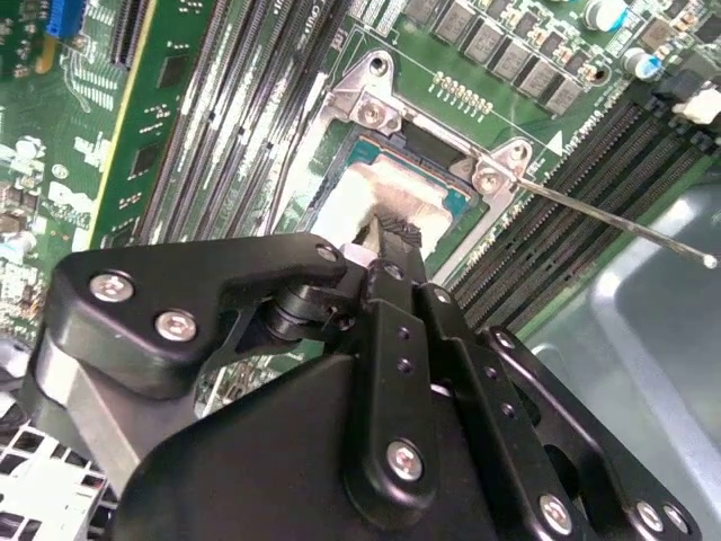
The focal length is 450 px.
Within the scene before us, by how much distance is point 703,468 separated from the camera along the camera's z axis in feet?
0.405

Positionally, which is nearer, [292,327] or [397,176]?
[292,327]

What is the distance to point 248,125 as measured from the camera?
148 millimetres

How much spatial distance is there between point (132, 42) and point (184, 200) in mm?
54

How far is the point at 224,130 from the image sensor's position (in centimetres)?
14.9

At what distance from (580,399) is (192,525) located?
15.8cm

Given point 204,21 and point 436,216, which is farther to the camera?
point 436,216

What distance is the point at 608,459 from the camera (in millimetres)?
90

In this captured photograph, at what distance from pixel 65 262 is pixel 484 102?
0.126 meters

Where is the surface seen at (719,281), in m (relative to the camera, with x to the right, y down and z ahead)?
(0.117, 0.004, 0.143)

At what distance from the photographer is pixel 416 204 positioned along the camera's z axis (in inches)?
6.19

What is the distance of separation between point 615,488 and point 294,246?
8.3cm

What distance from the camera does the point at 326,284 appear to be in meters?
0.110

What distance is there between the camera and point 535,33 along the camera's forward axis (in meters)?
0.131

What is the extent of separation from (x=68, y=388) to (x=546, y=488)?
7.6cm

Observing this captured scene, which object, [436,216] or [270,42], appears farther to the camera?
[436,216]

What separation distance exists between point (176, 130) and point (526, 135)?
117mm

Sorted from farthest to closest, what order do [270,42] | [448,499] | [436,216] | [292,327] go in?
1. [436,216]
2. [270,42]
3. [292,327]
4. [448,499]

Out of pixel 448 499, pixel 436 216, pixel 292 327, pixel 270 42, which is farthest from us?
pixel 436 216

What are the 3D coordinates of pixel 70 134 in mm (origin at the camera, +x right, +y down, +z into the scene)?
(-99, -46, 152)

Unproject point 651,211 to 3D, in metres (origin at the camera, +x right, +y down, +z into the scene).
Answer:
(0.109, -0.021, 0.165)

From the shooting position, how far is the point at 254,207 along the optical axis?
0.166m

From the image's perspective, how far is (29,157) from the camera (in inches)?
6.16
